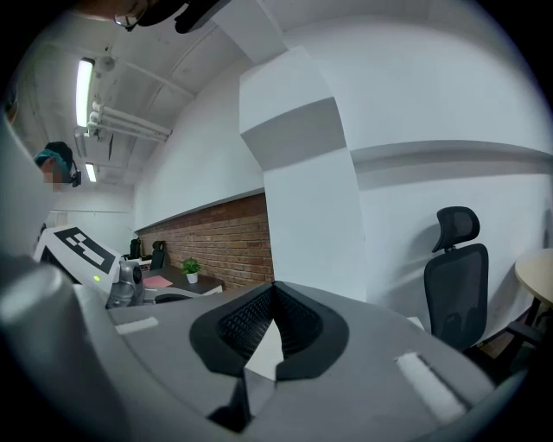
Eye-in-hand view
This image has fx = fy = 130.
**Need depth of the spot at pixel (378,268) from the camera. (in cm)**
55.5 centimetres.

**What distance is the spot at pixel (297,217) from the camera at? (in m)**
Maybe 0.558 metres.

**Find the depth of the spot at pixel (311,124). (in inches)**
16.6 inches from the camera.

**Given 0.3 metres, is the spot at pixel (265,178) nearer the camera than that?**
No.

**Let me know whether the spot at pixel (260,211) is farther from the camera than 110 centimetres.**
No.

